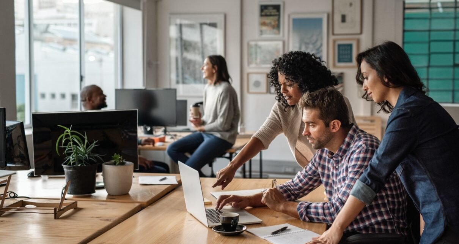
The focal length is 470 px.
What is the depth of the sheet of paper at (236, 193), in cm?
235.4
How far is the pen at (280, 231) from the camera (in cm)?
176.7
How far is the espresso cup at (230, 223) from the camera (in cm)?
174.2
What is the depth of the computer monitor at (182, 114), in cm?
544.1
